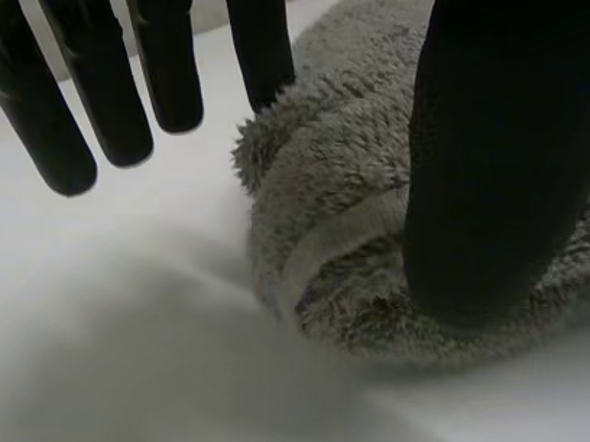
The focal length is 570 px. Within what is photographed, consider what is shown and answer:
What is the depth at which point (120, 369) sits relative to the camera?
260mm

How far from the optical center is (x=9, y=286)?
12.26 inches

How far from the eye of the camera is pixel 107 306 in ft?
0.963

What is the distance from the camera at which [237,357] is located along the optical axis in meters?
0.261

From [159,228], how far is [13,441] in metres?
0.151

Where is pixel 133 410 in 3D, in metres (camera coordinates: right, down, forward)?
(-0.071, 0.083, 0.241)

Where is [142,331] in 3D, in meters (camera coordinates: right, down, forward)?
(-0.077, 0.056, 0.278)

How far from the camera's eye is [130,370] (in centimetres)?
25.8

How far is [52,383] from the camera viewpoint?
255 millimetres

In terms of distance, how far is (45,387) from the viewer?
25.3 cm

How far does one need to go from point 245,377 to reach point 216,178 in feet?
0.564

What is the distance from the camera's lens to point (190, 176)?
0.393 m

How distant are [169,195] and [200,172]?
3.2cm

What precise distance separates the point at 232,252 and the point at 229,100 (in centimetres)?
21.3

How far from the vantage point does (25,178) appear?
412 mm

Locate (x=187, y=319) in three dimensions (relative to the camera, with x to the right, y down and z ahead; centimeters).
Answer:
(-5.5, 5.0, 28.3)
